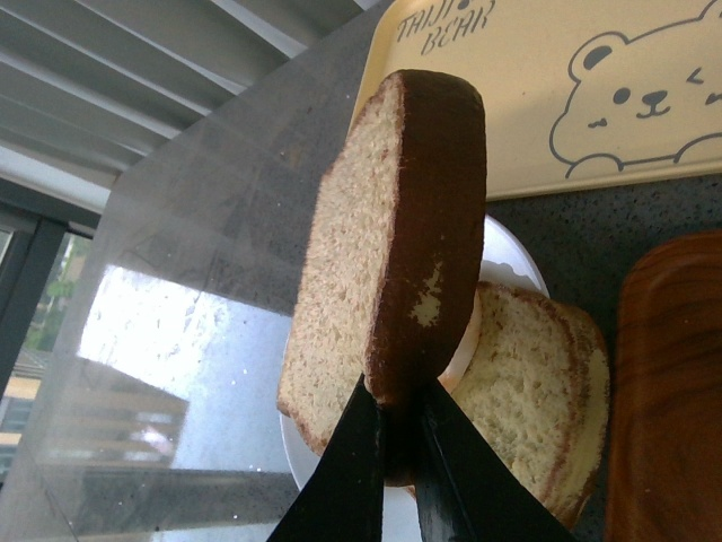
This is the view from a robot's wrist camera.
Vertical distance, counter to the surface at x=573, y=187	15 mm
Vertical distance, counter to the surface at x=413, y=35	0 mm
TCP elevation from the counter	150 mm
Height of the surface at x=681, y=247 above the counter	21 mm
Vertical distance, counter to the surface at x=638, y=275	21 mm
